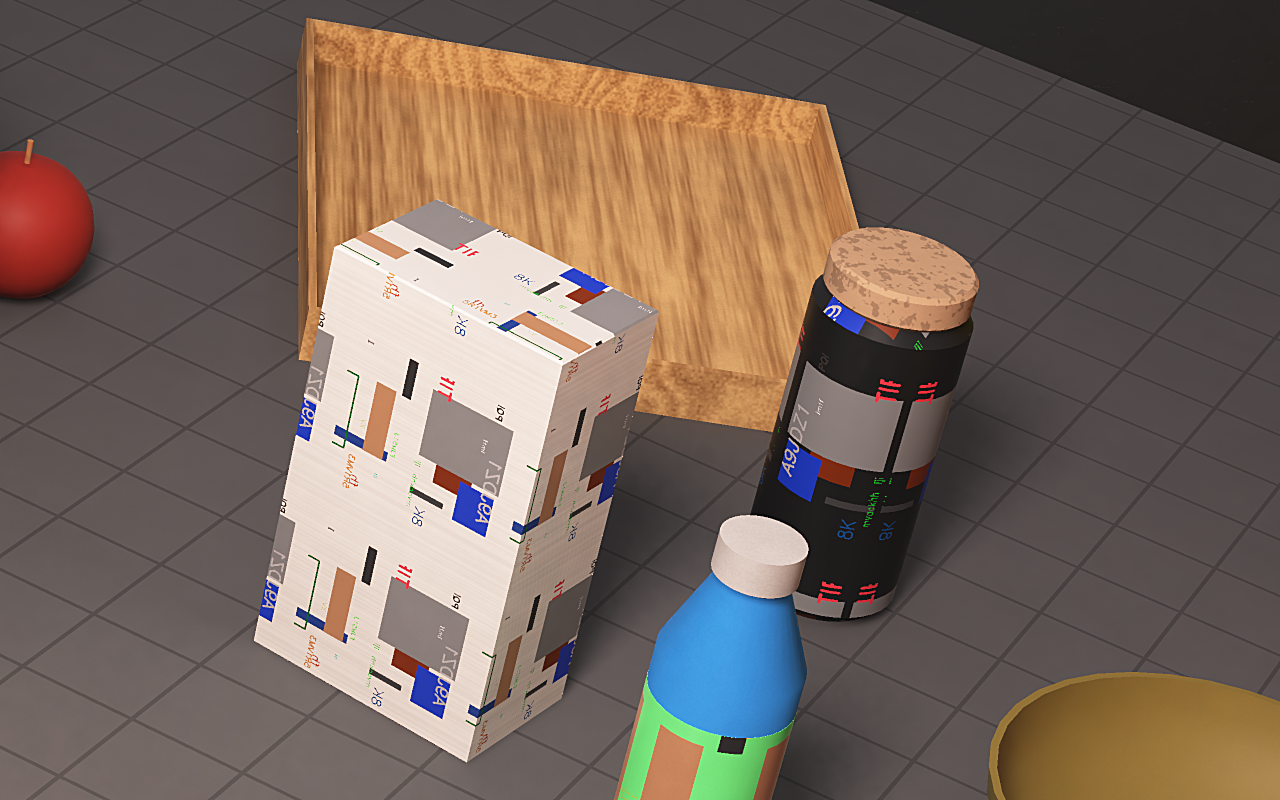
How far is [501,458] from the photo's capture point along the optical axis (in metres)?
1.347

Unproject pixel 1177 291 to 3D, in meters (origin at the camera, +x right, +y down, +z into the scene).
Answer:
(0.259, -0.052, 1.873)

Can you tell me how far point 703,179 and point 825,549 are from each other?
381mm

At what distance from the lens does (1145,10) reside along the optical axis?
4.757 metres

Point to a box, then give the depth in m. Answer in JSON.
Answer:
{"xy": [452, 475], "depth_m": 1.361}

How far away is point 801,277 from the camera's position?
1791 millimetres

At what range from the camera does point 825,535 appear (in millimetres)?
1514

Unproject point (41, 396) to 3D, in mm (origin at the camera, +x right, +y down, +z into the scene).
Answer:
(-240, -1, 1557)

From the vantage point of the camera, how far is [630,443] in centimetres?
162.8

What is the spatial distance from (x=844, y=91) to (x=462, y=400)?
26.91 inches

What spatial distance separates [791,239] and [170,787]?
1.865 feet

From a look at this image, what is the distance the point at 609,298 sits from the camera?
1368 mm

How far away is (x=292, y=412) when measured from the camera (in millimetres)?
1589

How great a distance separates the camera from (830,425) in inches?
58.81

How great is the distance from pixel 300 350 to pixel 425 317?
288 mm

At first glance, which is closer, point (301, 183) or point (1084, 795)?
point (1084, 795)

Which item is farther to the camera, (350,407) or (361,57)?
(361,57)

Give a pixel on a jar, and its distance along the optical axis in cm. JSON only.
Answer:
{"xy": [866, 413], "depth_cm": 148.7}

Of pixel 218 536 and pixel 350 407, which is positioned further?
pixel 218 536
